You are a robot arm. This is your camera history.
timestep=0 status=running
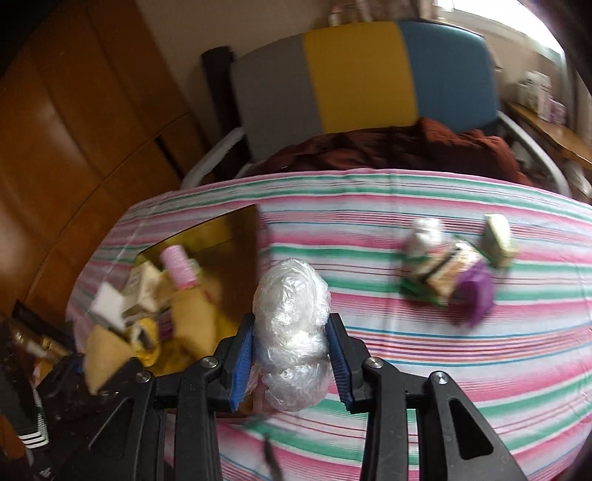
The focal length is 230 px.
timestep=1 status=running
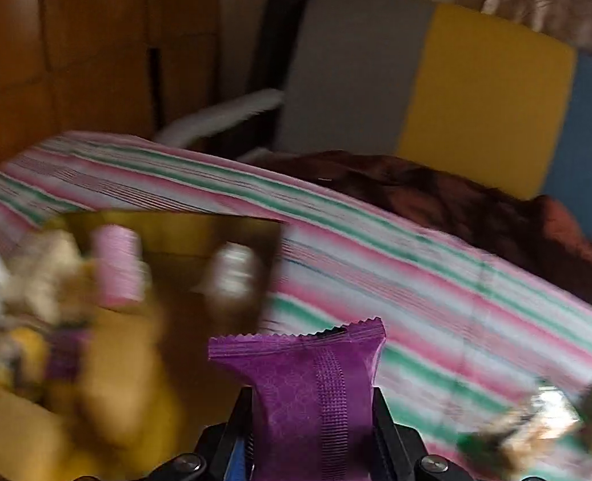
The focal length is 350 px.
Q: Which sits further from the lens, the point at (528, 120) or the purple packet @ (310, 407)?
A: the point at (528, 120)
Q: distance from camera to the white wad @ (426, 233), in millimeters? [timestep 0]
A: 230 millimetres
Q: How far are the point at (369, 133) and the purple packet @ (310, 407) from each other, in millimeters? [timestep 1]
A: 915 millimetres
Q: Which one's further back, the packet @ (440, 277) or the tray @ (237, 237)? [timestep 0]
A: the tray
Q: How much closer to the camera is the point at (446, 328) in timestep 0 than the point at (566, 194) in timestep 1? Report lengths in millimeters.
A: 492 millimetres
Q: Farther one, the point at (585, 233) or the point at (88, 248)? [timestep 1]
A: the point at (585, 233)
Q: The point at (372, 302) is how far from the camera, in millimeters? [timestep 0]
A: 235 millimetres
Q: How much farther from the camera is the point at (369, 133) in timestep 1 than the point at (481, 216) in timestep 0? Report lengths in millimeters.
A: 663 millimetres
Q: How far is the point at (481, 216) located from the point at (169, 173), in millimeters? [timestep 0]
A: 1368 millimetres
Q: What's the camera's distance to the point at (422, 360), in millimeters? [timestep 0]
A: 180 millimetres
